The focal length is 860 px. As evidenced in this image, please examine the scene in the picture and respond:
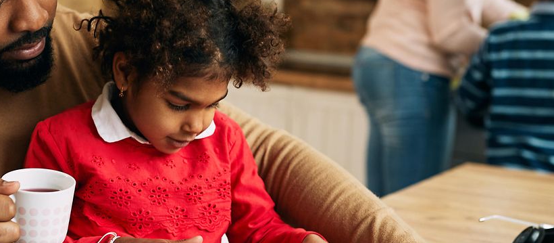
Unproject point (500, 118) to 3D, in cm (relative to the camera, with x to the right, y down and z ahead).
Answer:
(64, -1, 254)

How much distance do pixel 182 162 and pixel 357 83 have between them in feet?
5.91

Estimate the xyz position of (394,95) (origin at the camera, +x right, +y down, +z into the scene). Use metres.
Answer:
(0.38, -0.08, 2.87)

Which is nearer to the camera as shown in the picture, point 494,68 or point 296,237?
point 296,237

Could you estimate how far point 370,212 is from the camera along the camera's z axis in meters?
1.21

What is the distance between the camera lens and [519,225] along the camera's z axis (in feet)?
4.99

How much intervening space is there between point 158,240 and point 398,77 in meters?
1.95

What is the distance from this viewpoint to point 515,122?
251 centimetres

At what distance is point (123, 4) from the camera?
4.08ft

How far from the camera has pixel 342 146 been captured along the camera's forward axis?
357cm

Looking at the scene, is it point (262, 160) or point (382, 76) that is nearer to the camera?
point (262, 160)

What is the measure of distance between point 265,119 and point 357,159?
466 mm

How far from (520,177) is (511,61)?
65 centimetres

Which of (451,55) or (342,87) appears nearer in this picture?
(451,55)

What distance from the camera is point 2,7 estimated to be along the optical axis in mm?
1085

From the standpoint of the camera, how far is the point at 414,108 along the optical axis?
285 cm

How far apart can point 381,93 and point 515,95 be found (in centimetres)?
51

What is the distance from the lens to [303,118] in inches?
143

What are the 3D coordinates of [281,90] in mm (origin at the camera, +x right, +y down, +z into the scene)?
(17, -131, 3654)

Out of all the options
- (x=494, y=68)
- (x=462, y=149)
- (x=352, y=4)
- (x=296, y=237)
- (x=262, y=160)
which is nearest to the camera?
(x=296, y=237)

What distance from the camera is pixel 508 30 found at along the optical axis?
8.25ft

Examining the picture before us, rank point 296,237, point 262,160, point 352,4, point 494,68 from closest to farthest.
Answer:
point 296,237
point 262,160
point 494,68
point 352,4

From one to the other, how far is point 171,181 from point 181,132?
8 cm
